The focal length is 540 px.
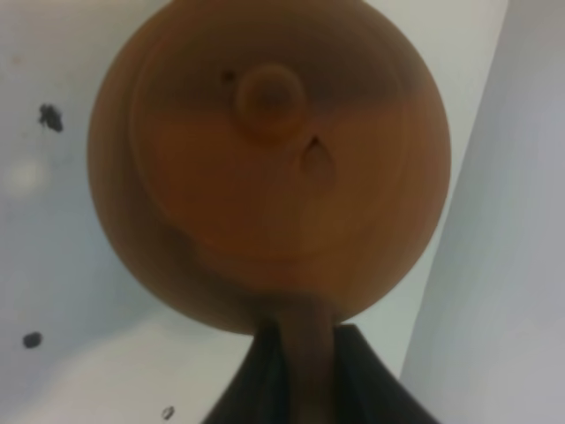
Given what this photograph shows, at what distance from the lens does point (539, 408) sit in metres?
0.478

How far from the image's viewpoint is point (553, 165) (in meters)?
0.459

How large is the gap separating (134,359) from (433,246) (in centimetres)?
28.2

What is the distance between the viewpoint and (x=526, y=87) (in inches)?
17.68

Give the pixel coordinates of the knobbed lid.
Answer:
(269, 96)

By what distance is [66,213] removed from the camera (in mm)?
203

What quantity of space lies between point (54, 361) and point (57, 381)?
0.034 ft

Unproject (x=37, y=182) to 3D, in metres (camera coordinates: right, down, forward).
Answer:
(-0.087, -0.011, 0.191)

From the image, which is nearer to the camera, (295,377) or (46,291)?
(295,377)

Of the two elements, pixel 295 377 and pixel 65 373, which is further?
pixel 65 373

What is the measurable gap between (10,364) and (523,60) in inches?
16.55

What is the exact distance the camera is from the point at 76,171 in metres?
0.200

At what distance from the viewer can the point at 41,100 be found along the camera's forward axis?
0.598ft

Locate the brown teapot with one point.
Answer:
(269, 158)

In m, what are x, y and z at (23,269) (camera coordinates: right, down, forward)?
(-0.095, 0.021, 0.199)

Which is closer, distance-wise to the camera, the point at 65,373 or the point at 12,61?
the point at 12,61

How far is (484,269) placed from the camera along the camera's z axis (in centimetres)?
49.8

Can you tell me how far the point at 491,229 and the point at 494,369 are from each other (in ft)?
0.435

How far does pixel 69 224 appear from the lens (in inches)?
8.11
